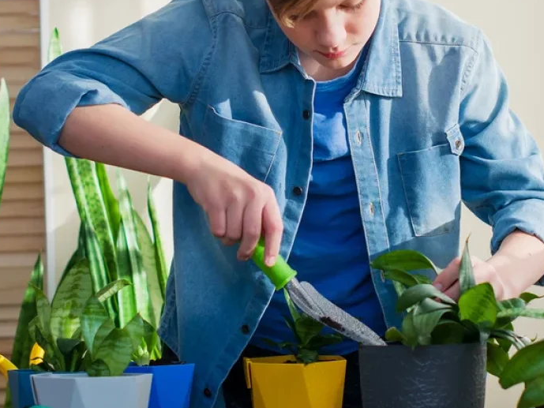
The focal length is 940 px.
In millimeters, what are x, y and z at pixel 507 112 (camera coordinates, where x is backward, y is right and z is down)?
(-1296, 329, -128)

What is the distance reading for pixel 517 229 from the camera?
3.60 ft

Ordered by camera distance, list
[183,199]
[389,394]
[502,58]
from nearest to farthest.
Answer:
[389,394]
[183,199]
[502,58]

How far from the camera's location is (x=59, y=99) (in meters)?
1.14

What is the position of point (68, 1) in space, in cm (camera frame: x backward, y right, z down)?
(-254, -54, -54)

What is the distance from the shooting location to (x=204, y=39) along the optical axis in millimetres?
1287

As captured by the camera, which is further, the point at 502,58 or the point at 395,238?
the point at 502,58

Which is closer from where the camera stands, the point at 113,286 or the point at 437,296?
the point at 437,296

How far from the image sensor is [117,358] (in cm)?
87

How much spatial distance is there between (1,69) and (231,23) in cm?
153

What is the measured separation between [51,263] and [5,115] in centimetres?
49

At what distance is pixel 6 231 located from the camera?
2.67 metres

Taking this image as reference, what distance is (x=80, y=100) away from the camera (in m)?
1.14

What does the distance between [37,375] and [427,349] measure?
1.17ft

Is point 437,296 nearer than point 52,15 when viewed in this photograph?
Yes

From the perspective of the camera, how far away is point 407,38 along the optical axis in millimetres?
1277

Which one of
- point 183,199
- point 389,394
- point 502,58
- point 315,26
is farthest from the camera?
point 502,58

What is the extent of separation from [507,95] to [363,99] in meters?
0.22

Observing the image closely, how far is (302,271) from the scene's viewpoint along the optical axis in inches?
50.4

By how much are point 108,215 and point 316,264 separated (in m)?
1.20

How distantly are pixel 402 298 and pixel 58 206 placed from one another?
6.10 ft

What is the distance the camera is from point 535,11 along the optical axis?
8.04 feet

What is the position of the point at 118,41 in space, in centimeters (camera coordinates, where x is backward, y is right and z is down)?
(-126, -20, -21)
